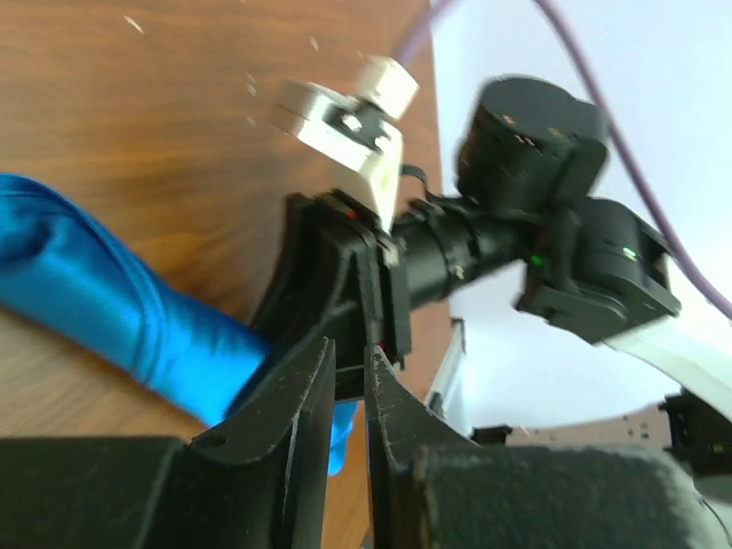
Input: how far is the spot at pixel (x=189, y=222) from the spot at pixel (x=627, y=261) in real life
(Unit: cm) Tell me briefly.
Output: It's about 24.3 cm.
Input: how far past the spot at pixel (x=366, y=105) is the spot at pixel (x=310, y=237), depth-wise
(Unit: cm) Tell me briefly.
Output: Around 4.9 cm, I think.
Input: So how much further back is the spot at pixel (x=558, y=357) than the spot at pixel (x=189, y=222), then (cm)? Tell me briefly.
Output: Roughly 58.0 cm.
Input: The spot at pixel (x=627, y=261) — depth (cm)? Tell me briefly.
Output: About 25.0 cm from the camera.
Input: Find the depth of the spot at pixel (x=404, y=284). (Unit: cm) Tell me briefly.
Output: That's 22.5 cm.
Input: depth from camera for the spot at pixel (x=453, y=271)
(Unit: cm) Tell me briefly.
Output: Its depth is about 25.4 cm.
Input: Measure how far the spot at pixel (x=404, y=284) and the spot at pixel (x=453, y=271) are from each other. (Unit: cm) Tell me briefly.
Output: I'd say 4.2 cm.
